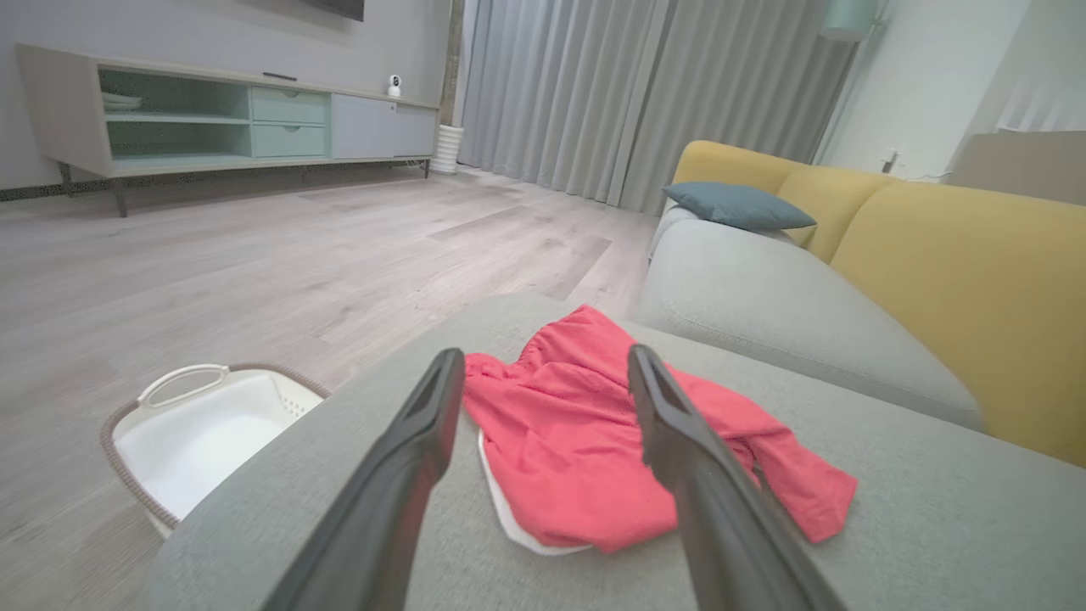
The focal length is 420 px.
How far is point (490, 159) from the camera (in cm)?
396.2
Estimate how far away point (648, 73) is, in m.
3.332
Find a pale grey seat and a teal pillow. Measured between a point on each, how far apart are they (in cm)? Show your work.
Pale grey seat: pixel (963, 537), depth ≈ 28.2 cm
Teal pillow: pixel (741, 206), depth ≈ 165.3 cm
Difference in the image plane ≈ 79.6 cm
Depth difference = 165.3 − 28.2 = 137.1 cm
Distance = √(difference in the image plane² + depth difference²) = √(79.6² + 137.1²) = 158.5 cm
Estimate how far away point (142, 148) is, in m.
1.454
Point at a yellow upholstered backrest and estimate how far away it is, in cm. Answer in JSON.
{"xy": [963, 257], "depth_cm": 84.7}
